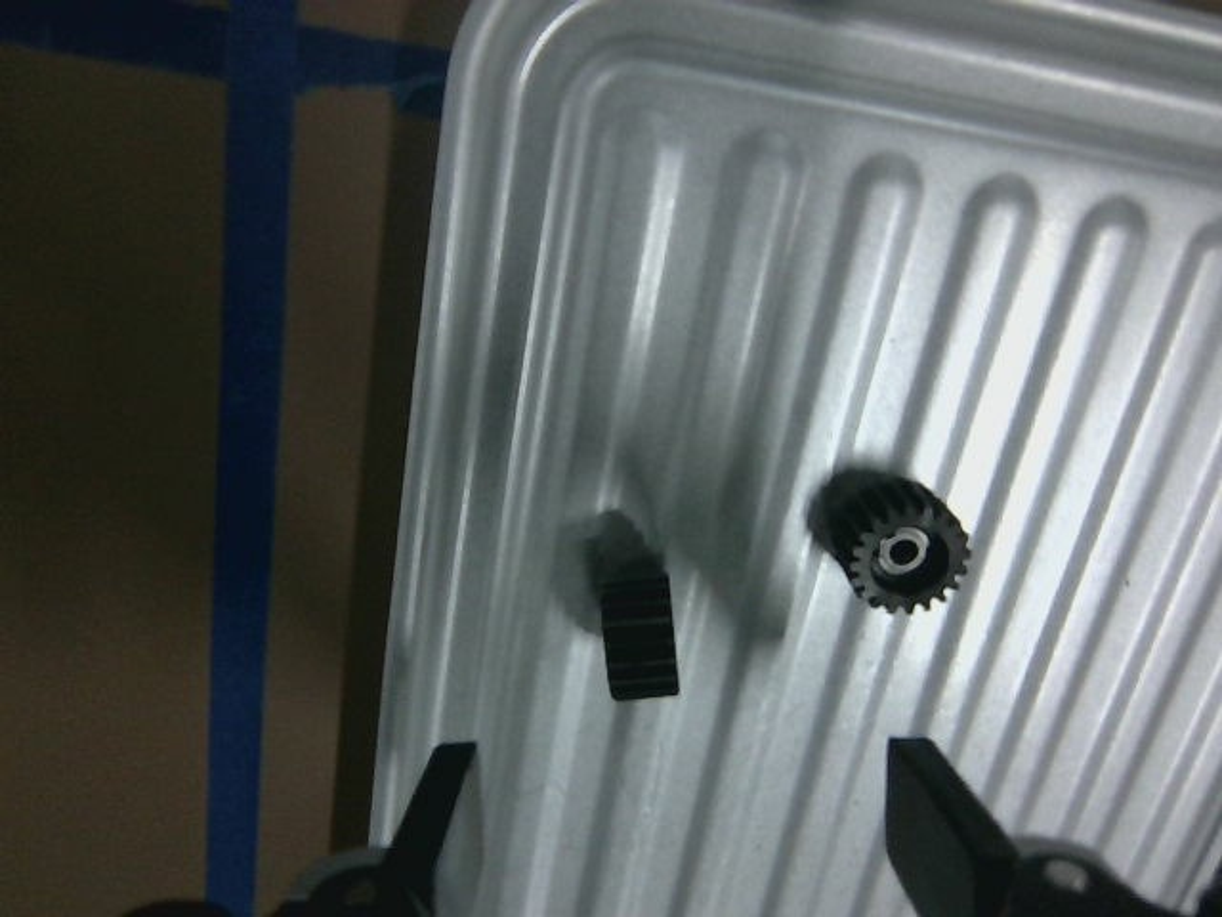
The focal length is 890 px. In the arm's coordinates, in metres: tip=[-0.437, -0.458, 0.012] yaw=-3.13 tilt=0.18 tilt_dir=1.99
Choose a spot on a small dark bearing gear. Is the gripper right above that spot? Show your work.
Small dark bearing gear: at (898, 543)
Where the gripper would land: (669, 730)
Gap right in the picture ≈ 0.038 m
Gap up in the picture ≈ 0.042 m
Picture right, in the arm's axes = (cos(yaw), sin(yaw)) = (cos(-3.13), sin(-3.13)) = (-1.000, -0.012)
Picture up, in the arm's axes = (-sin(yaw), cos(yaw)) = (0.012, -1.000)
Move = gap right · picture right + gap up · picture up = 0.038 · (-1.000, -0.012) + 0.042 · (0.012, -1.000) = (-0.037, -0.042) m
Target = tip + move = (-0.437, -0.458) + (-0.037, -0.042) = (-0.474, -0.500) m
Length of the move = √((-0.037)² + (-0.042)²) = 0.056 m
Lined up (within 0.02 m)? 0.056 ≥ 0.02, so no
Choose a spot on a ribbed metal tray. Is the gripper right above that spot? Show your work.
Ribbed metal tray: at (760, 247)
Where the gripper would land: (669, 730)
Gap right in the picture ≈ 0.014 m
Gap up in the picture ≈ 0.092 m
Picture right, in the arm's axes = (cos(yaw), sin(yaw)) = (cos(-3.13), sin(-3.13)) = (-1.000, -0.012)
Picture up, in the arm's axes = (-sin(yaw), cos(yaw)) = (0.012, -1.000)
Move = gap right · picture right + gap up · picture up = 0.014 · (-1.000, -0.012) + 0.092 · (0.012, -1.000) = (-0.013, -0.092) m
Target = tip + move = (-0.437, -0.458) + (-0.013, -0.092) = (-0.450, -0.550) m
Length of the move = √((-0.013)² + (-0.092)²) = 0.093 m
Lined up (within 0.02 m)? 0.093 ≥ 0.02, so no
